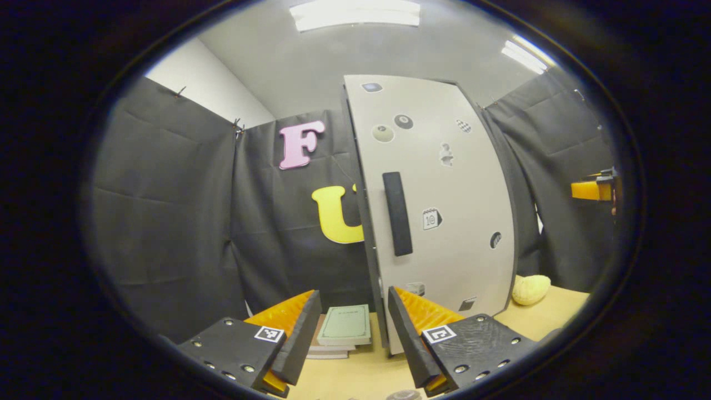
The depth of the cabinet door located at (439, 200) is 37.0 cm.
The depth of the surface at (343, 86) is 45.4 cm.
The depth of the surface at (437, 146) is 39.1 cm.
The depth of the surface at (316, 86) is 186.5 cm.
The depth of the surface at (429, 123) is 40.4 cm.
